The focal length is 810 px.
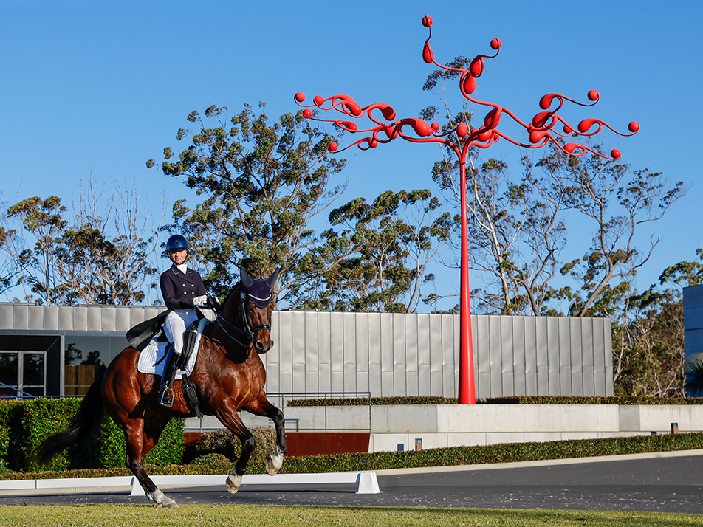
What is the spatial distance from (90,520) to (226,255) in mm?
33392

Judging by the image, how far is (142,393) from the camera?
32.6 ft

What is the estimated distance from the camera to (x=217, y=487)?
15511mm

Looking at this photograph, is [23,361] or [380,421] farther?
[23,361]

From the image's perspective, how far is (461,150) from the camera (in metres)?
24.0

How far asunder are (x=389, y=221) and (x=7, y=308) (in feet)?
80.4

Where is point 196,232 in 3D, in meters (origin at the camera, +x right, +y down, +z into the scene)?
(-8.36, -1.69, 43.68)

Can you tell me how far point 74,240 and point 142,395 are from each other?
38087 mm

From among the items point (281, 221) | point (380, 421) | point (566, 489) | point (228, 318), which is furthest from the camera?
point (281, 221)

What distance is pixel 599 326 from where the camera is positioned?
1396 inches

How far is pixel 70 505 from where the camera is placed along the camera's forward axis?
10.8 m

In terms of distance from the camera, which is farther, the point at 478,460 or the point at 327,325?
the point at 327,325

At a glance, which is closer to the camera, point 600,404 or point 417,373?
point 600,404

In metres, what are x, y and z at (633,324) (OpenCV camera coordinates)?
(19.52, 4.22, 56.41)

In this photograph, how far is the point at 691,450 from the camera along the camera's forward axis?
2065 cm

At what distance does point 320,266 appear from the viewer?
43.3 metres

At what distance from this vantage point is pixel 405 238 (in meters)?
50.5

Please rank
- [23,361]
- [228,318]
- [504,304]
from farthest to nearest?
[504,304] > [23,361] > [228,318]

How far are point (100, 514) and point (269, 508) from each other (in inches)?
78.3

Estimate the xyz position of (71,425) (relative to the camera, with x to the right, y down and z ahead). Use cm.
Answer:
(-371, 215, 1078)

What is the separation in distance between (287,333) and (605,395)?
46.8 ft

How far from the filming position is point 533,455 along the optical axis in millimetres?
19116

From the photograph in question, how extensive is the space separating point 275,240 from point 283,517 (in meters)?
34.5
